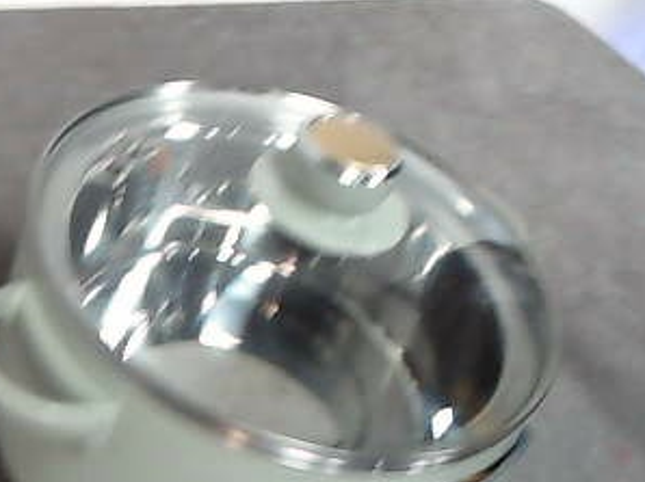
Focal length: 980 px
quick check: the pot or the lid closer to cam?
the pot
What's the biggest dimension of the lid?
23.0 centimetres
